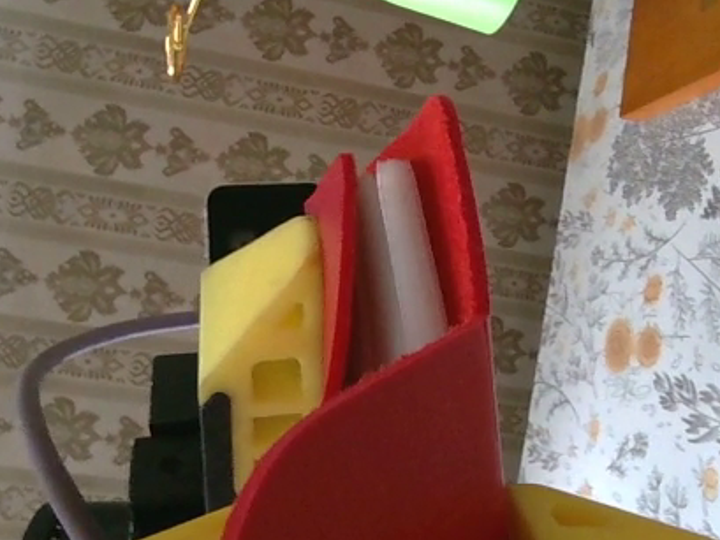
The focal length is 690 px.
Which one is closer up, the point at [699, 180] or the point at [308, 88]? the point at [699, 180]
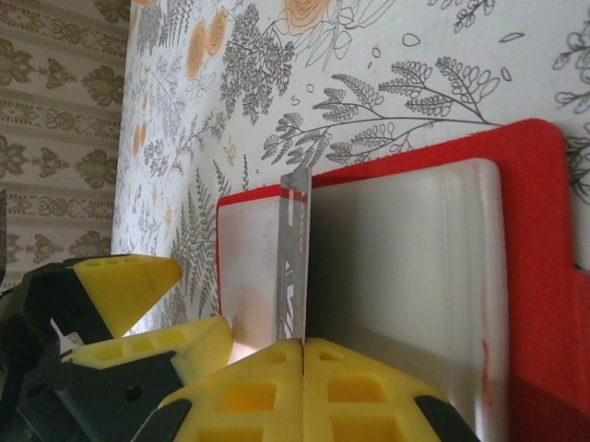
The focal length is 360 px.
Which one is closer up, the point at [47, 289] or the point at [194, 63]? the point at [47, 289]
